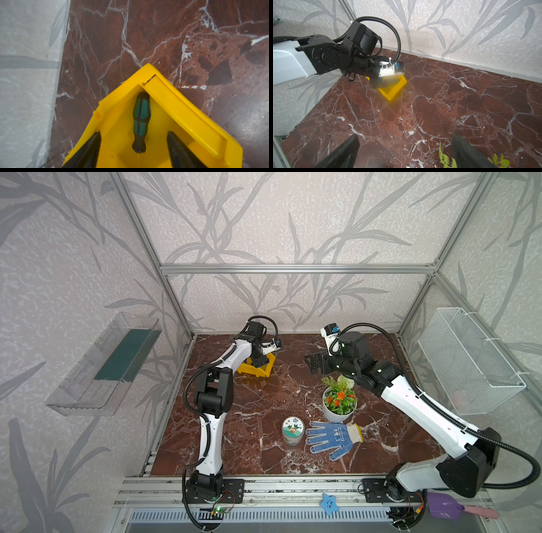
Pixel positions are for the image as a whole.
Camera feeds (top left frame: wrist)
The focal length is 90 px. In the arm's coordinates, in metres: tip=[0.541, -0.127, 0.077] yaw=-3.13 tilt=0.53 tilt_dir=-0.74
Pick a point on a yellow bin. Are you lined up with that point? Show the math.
Yellow bin: pixel (181, 104)
Where the gripper would land: (149, 112)
Error right in the picture ≈ 0.043 m
Error up in the picture ≈ 0.031 m
Picture right, in the arm's axes = (cos(yaw), sin(yaw)) = (cos(-3.13), sin(-3.13)) = (-1.000, -0.012)
Picture up, in the arm's axes = (-sin(yaw), cos(yaw)) = (0.012, -1.000)
Move = error right * picture right + error up * picture up = 0.043 * (-1.000, -0.012) + 0.031 * (0.012, -1.000) = (-0.043, -0.032) m
Target = tip + move = (0.541, -0.127) + (-0.043, -0.032) = (0.498, -0.159) m
Distance to move = sqrt((-0.043)^2 + (-0.032)^2) = 0.054 m
Lined up (within 0.02 m)? 0.054 >= 0.02, so no
